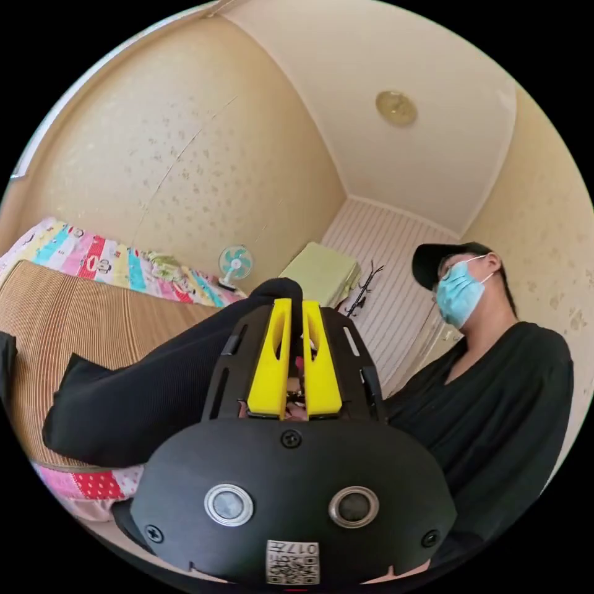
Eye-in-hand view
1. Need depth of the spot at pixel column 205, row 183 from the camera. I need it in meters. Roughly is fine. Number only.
1.4
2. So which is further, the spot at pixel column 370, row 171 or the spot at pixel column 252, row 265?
spot at pixel column 370, row 171
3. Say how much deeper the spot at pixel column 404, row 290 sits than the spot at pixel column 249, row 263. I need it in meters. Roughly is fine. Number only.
0.8
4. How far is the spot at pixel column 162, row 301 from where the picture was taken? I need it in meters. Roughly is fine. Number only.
0.9
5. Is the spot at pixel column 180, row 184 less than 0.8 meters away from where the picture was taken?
no
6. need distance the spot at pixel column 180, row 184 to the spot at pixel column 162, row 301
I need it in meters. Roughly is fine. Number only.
1.2
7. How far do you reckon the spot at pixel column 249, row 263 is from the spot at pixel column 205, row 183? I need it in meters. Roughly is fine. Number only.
1.0
